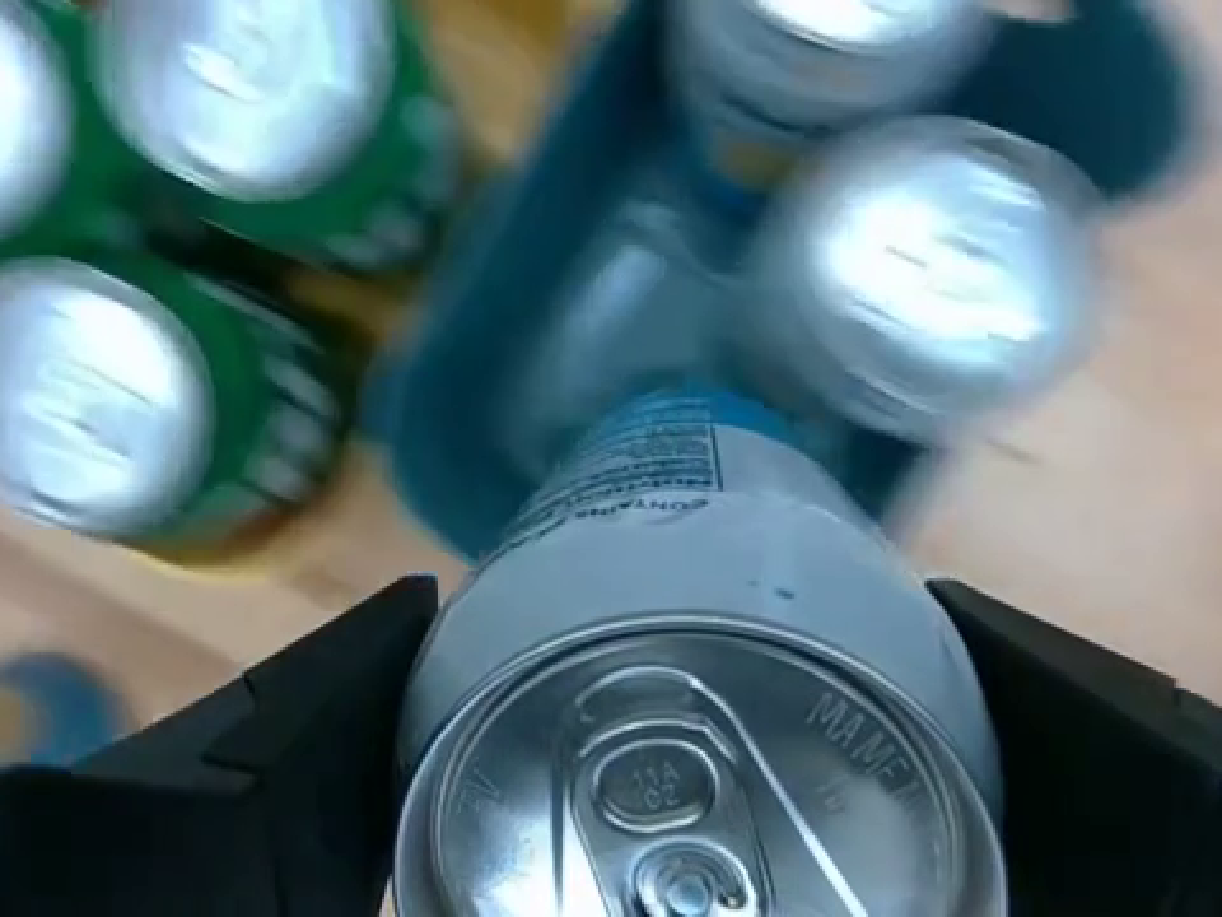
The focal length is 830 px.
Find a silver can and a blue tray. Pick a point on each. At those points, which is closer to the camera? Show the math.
Silver can: at (920, 317), depth ≈ 16.5 cm
Blue tray: at (604, 194), depth ≈ 26.7 cm
Depths: 16.5 < 26.7
Closer to the camera: silver can
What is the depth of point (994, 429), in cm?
28.4
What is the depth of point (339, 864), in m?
0.07
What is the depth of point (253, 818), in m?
0.06
